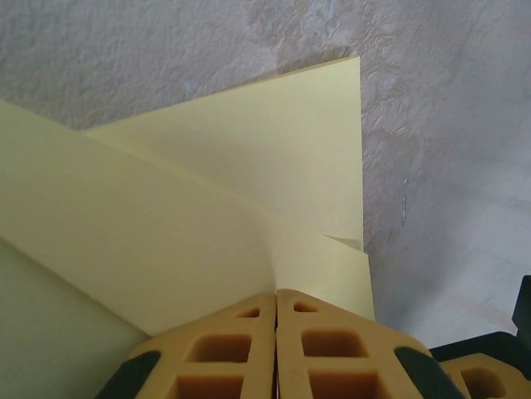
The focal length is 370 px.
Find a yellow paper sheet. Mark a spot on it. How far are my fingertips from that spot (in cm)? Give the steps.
Where the fingertips would meet: pixel (273, 306), depth ≈ 9.4 cm
Yellow paper sheet: pixel (157, 243), depth ≈ 6.7 cm
Forward = object depth - fingertip depth = 6.7 - 9.4 = -2.7 cm
Right of the fingertips ≈ -2.2 cm
Down from the fingertips ≈ -2.1 cm
Total distance = sqrt(forward^2 + right^2 + down^2) = sqrt((-2.7)^2 + (-2.2)^2 + (-2.1)^2) = 4.1 cm
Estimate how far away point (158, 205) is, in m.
0.065
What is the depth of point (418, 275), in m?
0.158
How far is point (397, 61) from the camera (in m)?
0.108
